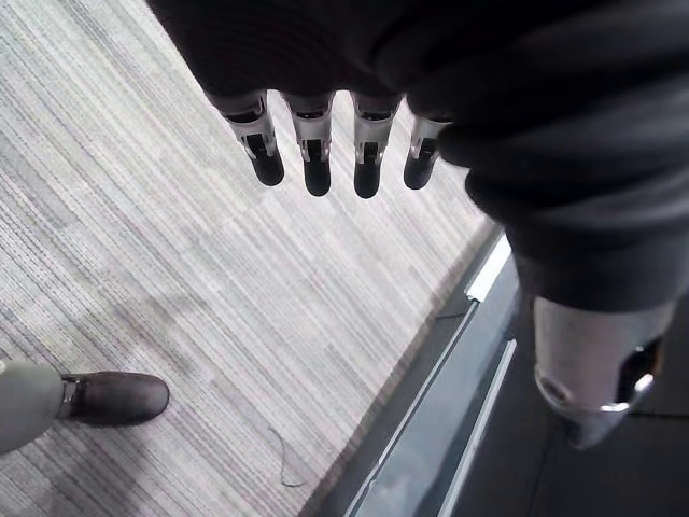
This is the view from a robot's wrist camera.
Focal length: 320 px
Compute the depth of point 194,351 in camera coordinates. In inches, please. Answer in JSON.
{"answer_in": 19.4}

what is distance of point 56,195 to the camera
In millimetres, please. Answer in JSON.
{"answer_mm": 461}

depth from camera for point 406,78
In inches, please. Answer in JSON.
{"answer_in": 2.4}

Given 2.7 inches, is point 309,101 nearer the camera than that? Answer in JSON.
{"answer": false}

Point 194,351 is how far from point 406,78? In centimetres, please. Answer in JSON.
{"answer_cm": 52.6}

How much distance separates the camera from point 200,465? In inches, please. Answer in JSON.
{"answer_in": 18.2}

